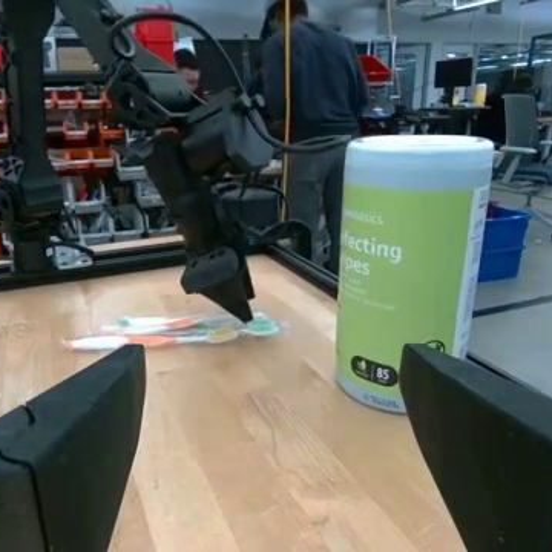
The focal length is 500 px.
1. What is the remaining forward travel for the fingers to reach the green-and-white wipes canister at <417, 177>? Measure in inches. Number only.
9.6
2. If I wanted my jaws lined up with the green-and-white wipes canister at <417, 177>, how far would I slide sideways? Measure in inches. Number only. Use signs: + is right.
4.8
